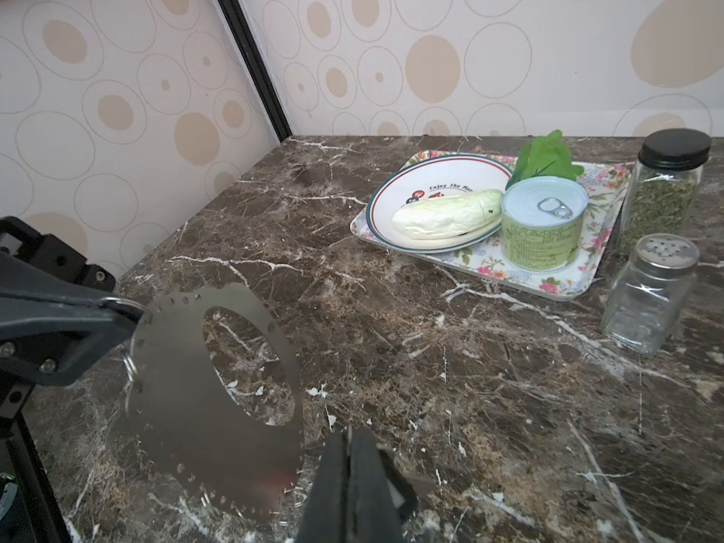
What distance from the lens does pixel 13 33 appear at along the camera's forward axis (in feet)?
1.557

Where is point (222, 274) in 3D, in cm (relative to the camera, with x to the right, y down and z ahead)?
(-22.3, 0.4, 52.2)

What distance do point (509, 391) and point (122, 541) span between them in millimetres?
362

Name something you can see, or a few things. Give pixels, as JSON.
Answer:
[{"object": "keyring", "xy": [179, 409]}, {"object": "small wire ring", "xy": [123, 302]}]

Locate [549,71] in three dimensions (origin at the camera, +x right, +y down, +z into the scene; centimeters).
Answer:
(28.2, -28.3, 50.2)

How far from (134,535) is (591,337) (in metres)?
0.436

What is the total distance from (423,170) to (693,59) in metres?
0.344

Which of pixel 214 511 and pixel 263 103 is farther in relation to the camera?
pixel 263 103

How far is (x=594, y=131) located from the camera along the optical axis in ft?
1.701

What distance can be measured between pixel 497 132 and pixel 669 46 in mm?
231

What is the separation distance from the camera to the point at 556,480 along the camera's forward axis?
0.790ft

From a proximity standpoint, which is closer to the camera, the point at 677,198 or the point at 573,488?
the point at 573,488

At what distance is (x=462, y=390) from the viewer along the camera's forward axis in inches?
11.79

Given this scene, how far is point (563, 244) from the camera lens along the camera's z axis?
324 millimetres

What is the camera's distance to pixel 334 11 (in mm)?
613

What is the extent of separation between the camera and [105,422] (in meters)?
0.388

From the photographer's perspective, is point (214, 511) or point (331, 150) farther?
point (331, 150)

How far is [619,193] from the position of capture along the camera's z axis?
1.260 feet
